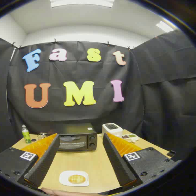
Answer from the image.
lens-to-surface at 10,77 distance: 68 cm
Euclidean distance the surface at 110,60 to the surface at 10,77: 139 cm
direct distance the surface at 125,58–the surface at 79,82: 86 cm
the surface at 110,60 camera depth: 117 cm
distance from camera to the surface at 49,53: 93 cm
the surface at 79,82 camera depth: 101 cm
